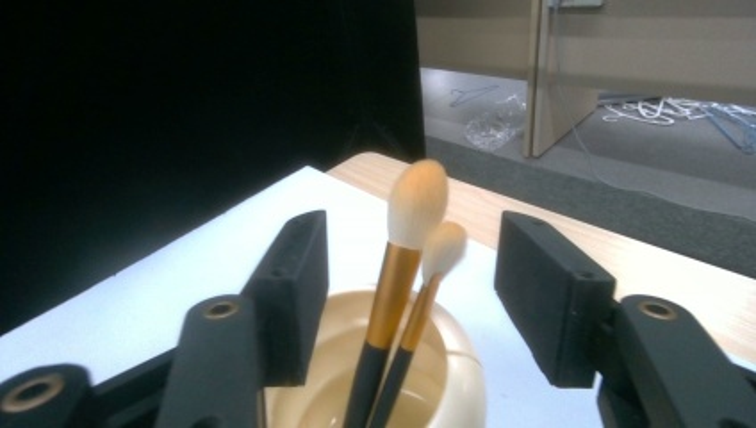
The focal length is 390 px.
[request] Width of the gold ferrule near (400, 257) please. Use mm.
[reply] ~13 mm
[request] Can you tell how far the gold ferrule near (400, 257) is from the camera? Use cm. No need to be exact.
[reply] ~16 cm
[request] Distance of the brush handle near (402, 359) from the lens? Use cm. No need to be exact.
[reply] ~16 cm
